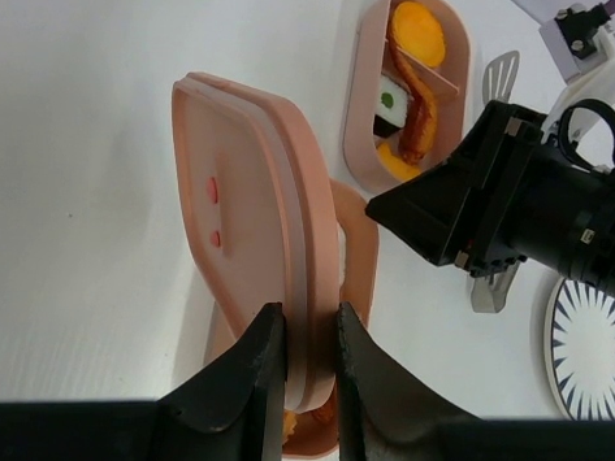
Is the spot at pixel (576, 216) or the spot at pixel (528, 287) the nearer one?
The spot at pixel (576, 216).
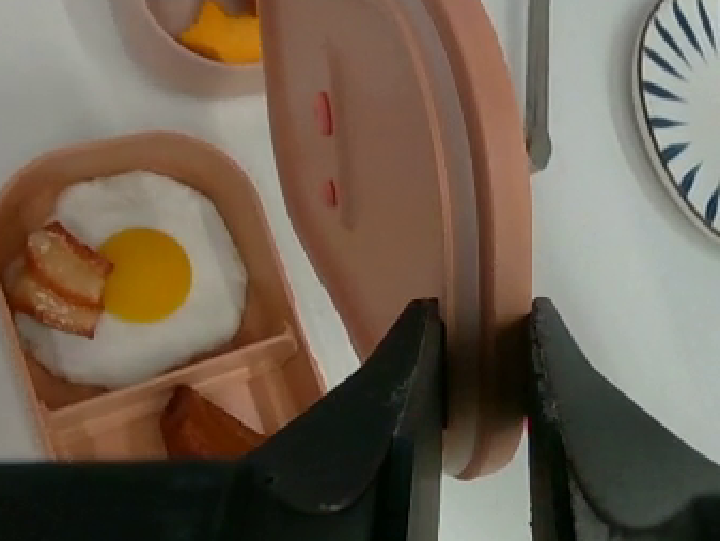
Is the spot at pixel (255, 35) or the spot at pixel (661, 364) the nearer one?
The spot at pixel (255, 35).
